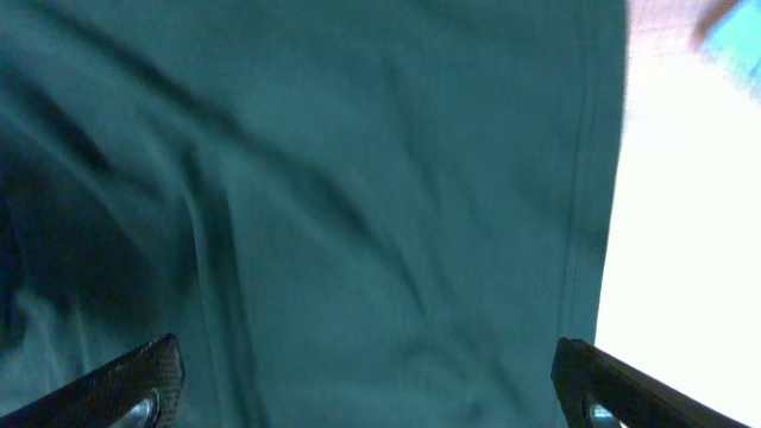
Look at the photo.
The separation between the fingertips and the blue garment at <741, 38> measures 20 centimeters.
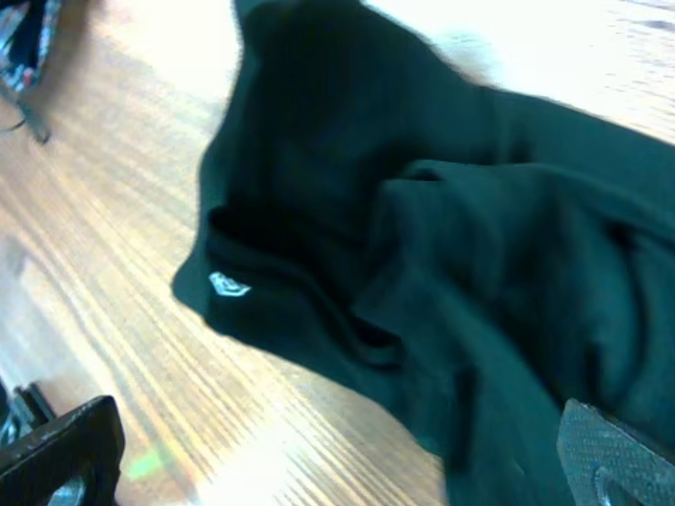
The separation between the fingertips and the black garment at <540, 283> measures 11 centimeters.
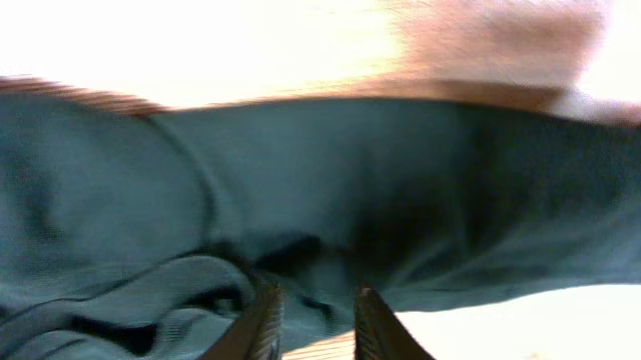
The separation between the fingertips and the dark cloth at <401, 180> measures 10 centimeters.
